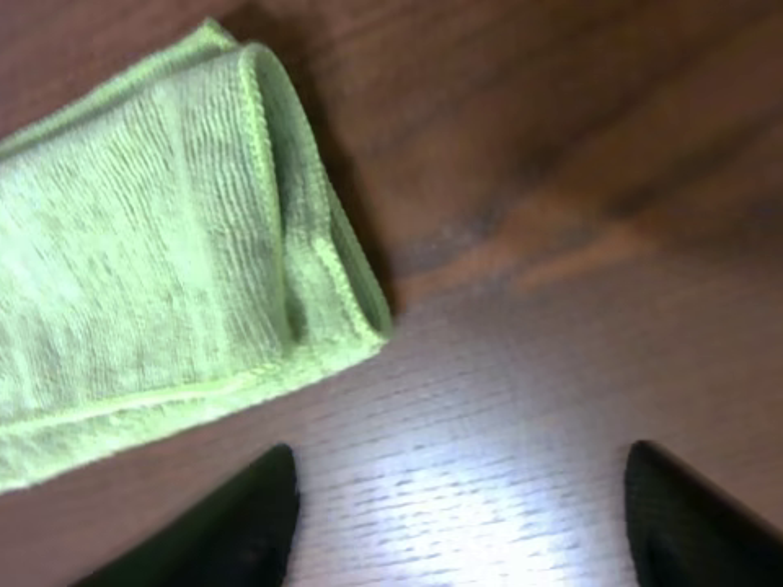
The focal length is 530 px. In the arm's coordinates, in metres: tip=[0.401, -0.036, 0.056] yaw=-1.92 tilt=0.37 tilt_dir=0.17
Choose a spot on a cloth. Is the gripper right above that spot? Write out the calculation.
Cloth: at (159, 292)
Where the gripper would land: (495, 383)
Offset right in the picture ≈ -0.099 m
Offset up in the picture ≈ 0.027 m
Picture right, in the arm's axes = (cos(yaw), sin(yaw)) = (cos(-1.92), sin(-1.92)) = (-0.342, -0.940)
Picture up, in the arm's axes = (-sin(yaw), cos(yaw)) = (0.940, -0.342)
Move = offset right × picture right + offset up × picture up = -0.099 × (-0.342, -0.940) + 0.027 × (0.940, -0.342) = (0.059, 0.084) m
New position = tip + move = (0.401, -0.036) + (0.059, 0.084) = (0.460, 0.048) m
Distance to move = √(0.059² + 0.084²) = 0.103 m
Lined up (within 0.02 m)? 0.103 ≥ 0.02, so no
